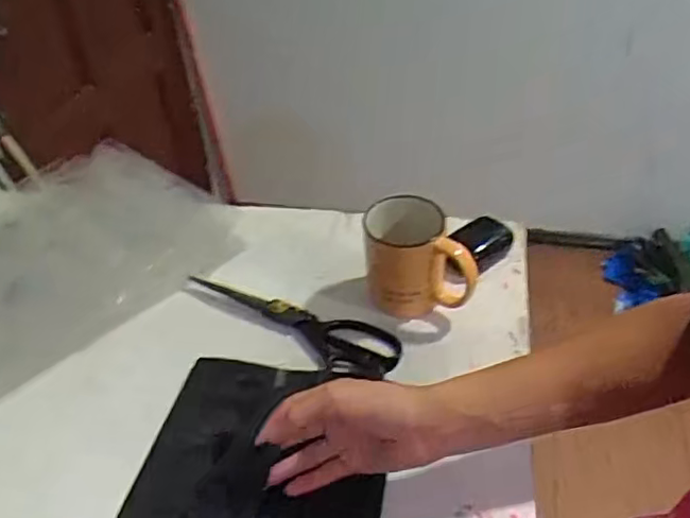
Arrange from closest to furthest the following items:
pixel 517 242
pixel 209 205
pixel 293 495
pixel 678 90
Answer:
pixel 293 495, pixel 517 242, pixel 209 205, pixel 678 90

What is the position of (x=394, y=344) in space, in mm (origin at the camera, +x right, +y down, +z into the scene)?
(46, 80, 606)

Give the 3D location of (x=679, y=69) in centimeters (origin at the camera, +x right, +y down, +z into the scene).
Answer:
(73.1, -41.3, 140.6)

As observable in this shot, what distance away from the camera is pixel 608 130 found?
1445 mm

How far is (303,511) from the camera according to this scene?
490mm

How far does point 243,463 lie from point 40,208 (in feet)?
1.624

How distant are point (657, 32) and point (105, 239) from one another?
1.160 metres

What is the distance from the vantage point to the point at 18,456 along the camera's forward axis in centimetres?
54.5

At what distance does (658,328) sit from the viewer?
1.499 ft

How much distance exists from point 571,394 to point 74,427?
1.360 ft

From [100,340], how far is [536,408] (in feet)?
1.368

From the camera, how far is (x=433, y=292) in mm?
620

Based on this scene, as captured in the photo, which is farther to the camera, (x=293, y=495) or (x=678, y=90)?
(x=678, y=90)

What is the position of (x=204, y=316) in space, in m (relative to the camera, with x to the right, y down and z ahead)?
(-0.144, 0.059, 0.662)

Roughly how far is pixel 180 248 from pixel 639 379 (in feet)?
1.570

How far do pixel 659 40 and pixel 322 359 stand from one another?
44.72 inches

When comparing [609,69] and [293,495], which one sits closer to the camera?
[293,495]

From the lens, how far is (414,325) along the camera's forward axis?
0.627 m

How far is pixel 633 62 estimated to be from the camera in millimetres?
1327

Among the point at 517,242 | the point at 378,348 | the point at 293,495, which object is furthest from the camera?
the point at 517,242

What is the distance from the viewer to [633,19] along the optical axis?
1252 mm

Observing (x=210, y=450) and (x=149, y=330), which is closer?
(x=210, y=450)

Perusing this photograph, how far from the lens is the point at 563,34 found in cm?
111.6
